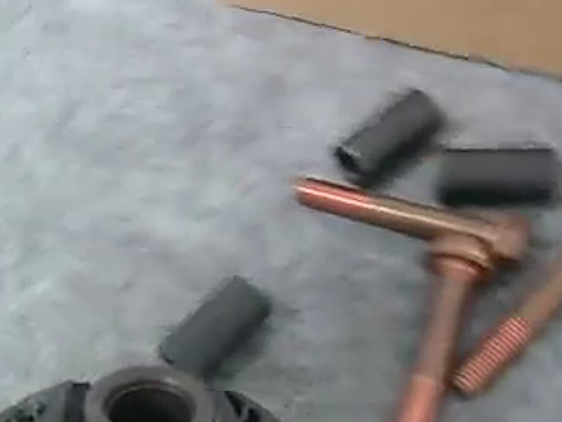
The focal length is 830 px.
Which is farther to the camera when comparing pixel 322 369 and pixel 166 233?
pixel 166 233

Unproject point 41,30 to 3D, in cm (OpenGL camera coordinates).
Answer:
(-10.1, 7.6, -34.6)

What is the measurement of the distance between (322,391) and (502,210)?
0.272 feet

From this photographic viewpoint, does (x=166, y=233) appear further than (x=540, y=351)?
Yes

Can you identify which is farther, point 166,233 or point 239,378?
point 166,233

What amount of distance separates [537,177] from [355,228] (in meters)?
0.06

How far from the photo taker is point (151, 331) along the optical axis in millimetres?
262

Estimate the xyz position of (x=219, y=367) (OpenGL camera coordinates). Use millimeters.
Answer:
(-19, -48, -249)

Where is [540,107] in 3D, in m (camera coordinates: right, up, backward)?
(0.086, 0.034, -0.293)

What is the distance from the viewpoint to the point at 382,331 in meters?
0.25

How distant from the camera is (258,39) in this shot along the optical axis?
1.076ft

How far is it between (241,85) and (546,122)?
10.7 cm

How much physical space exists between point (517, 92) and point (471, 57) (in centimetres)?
2.1

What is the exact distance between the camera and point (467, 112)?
29.6 centimetres

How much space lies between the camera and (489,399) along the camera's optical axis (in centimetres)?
23.9

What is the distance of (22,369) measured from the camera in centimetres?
25.9

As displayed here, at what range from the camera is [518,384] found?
240 millimetres

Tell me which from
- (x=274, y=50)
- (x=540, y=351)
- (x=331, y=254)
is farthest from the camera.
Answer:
(x=274, y=50)

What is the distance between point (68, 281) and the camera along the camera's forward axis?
276mm

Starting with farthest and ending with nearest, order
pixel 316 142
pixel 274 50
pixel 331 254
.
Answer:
pixel 274 50 → pixel 316 142 → pixel 331 254

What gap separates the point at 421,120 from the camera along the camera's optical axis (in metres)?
0.28

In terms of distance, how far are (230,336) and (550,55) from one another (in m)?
0.14

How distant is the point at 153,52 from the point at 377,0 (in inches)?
3.50
